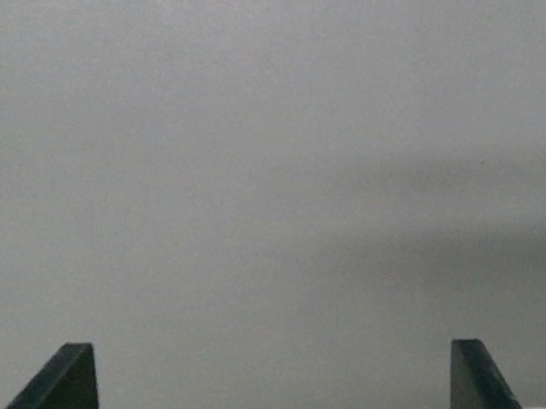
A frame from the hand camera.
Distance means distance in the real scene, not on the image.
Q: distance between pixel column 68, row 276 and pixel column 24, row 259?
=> about 4.5 centimeters
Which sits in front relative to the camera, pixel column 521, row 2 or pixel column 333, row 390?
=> pixel column 521, row 2
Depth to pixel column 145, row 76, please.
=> about 54.4 centimeters
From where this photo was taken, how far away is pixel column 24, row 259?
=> about 60.4 centimeters
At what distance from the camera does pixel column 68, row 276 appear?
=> about 60.5 centimeters
